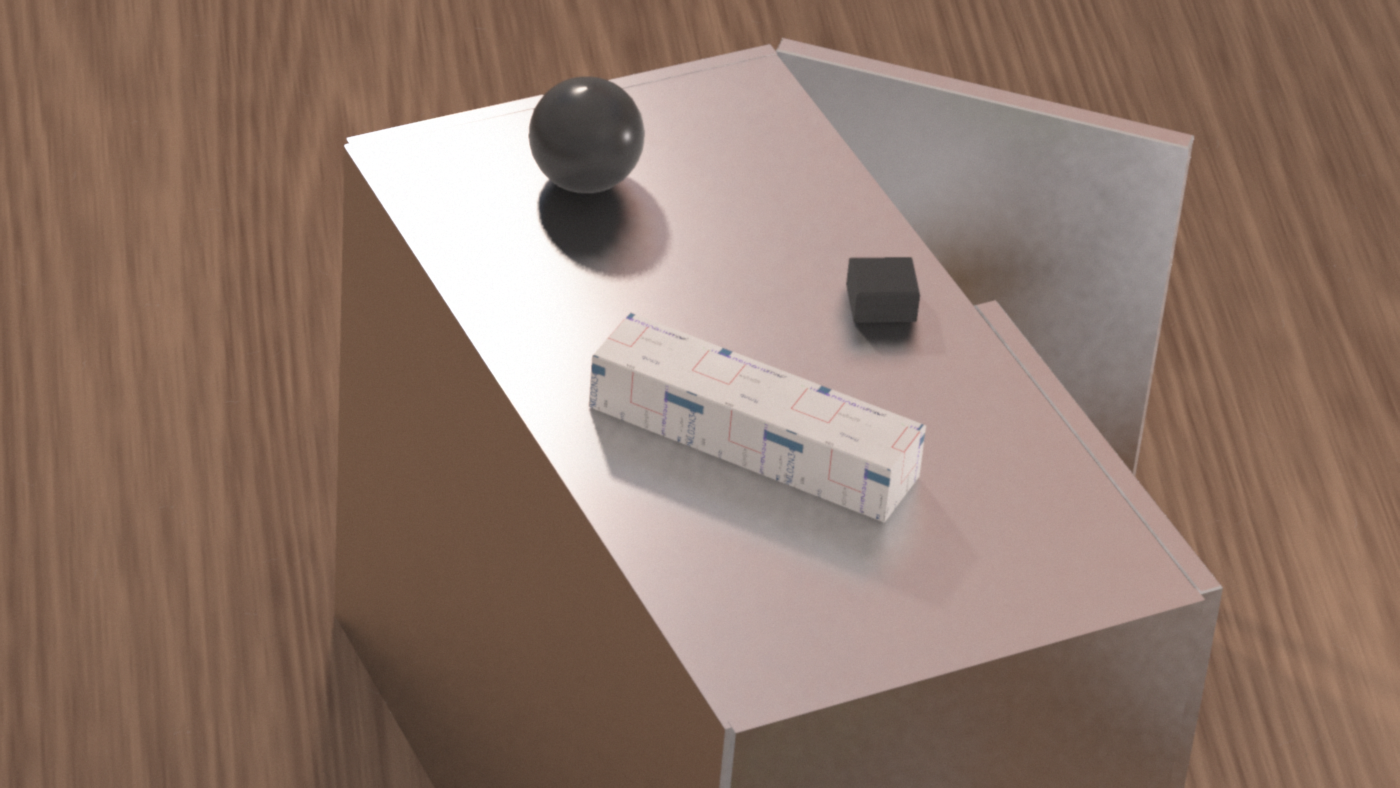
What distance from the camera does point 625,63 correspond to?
3.336 metres

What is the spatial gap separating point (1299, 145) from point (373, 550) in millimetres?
889

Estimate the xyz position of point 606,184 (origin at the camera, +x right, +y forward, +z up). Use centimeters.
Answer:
(-5.3, 258.3, 11.9)

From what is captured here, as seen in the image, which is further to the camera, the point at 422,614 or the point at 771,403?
the point at 422,614

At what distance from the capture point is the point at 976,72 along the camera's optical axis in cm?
335.7

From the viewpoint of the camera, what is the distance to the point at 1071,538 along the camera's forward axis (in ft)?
7.903

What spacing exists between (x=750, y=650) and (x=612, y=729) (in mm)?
141

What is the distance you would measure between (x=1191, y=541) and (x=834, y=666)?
2.304 feet

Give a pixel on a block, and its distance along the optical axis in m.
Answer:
[883,289], 2.524 m

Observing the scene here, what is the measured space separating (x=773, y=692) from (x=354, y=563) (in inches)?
21.98

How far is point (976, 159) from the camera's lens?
8.964 feet

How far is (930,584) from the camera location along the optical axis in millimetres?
2374

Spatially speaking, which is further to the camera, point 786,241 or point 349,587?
point 349,587

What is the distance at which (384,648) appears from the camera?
9.134 feet

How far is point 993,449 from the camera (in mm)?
2460

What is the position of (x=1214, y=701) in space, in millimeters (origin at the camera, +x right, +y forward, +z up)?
(324, 2861, -194)

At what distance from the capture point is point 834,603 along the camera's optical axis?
235.7 cm
